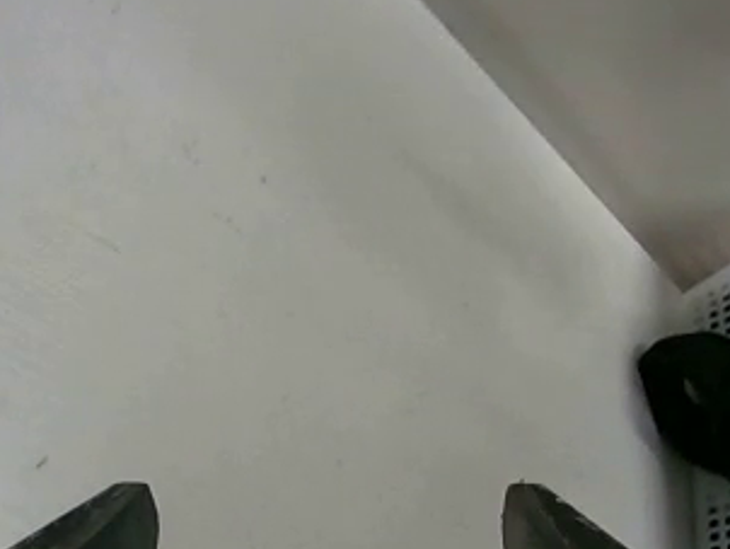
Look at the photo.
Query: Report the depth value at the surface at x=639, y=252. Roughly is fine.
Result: About 773 mm
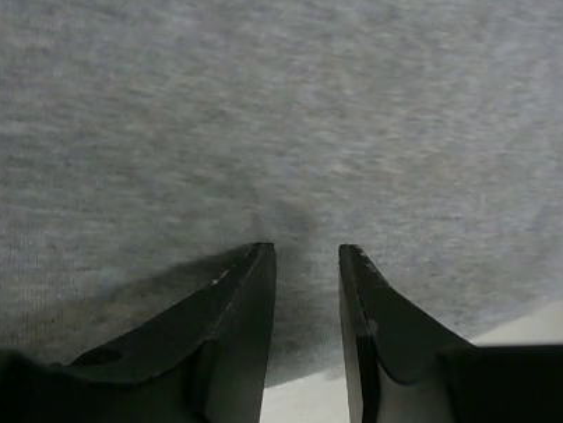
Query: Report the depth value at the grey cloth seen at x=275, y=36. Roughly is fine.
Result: About 143 mm
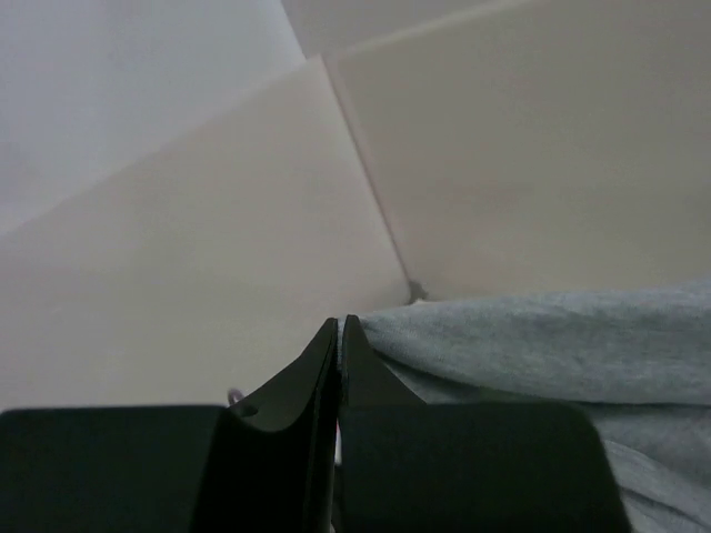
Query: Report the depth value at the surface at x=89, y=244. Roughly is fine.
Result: About 602 mm
